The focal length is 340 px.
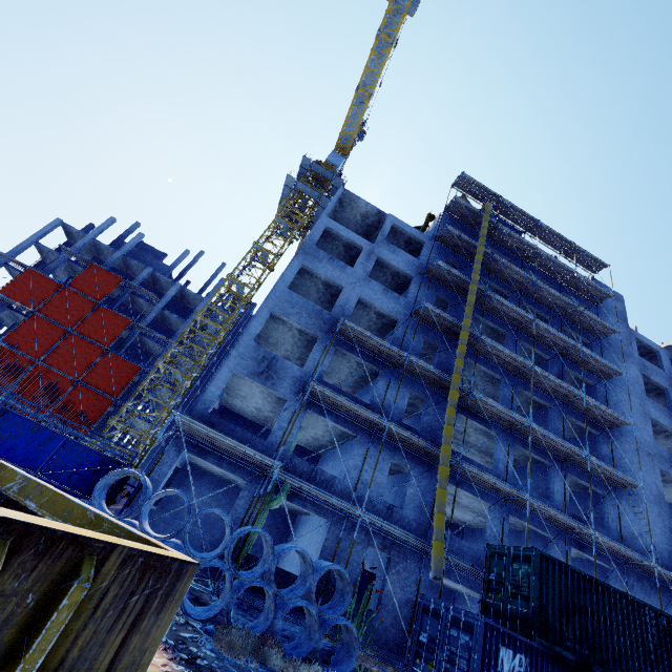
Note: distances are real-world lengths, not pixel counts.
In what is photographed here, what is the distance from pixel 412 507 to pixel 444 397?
642cm

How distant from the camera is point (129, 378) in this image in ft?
113

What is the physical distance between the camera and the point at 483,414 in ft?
64.6

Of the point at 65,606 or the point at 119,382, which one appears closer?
the point at 65,606

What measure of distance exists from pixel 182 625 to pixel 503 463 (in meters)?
17.3

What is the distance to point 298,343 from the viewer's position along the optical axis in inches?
821

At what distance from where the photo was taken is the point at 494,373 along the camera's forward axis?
21.8 metres

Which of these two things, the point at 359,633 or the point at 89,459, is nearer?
the point at 89,459

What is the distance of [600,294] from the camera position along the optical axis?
28.7m

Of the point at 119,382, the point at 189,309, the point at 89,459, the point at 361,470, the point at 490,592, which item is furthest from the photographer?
the point at 189,309

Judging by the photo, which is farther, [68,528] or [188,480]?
[188,480]

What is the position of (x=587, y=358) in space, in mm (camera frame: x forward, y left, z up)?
(24125, -18056, -1621)

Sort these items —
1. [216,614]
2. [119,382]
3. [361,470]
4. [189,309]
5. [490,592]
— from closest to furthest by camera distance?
[216,614], [490,592], [361,470], [119,382], [189,309]

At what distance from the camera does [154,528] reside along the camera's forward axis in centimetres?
1230

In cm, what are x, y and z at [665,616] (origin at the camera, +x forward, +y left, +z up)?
(1199, -1175, -1002)

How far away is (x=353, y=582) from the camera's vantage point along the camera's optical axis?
13.7m

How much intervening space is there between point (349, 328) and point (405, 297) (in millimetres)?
6892

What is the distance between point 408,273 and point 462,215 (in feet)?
29.3

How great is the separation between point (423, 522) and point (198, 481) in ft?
43.3

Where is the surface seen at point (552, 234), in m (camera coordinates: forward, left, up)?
(30.25, -19.52, 9.12)

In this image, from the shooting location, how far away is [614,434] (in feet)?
76.1

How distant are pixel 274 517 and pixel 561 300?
84.9ft

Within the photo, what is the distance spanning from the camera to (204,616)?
8172mm
